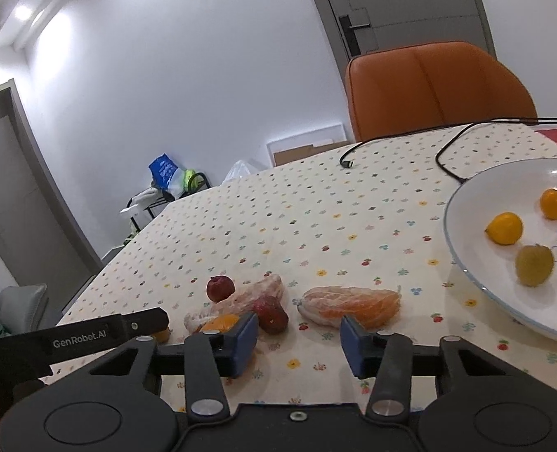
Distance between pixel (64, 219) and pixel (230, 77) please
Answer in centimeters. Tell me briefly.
Estimated: 184 cm.
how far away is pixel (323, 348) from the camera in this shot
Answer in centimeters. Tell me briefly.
Pixel (323, 348) sits about 18 cm away.
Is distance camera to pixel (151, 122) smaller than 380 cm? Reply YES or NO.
YES
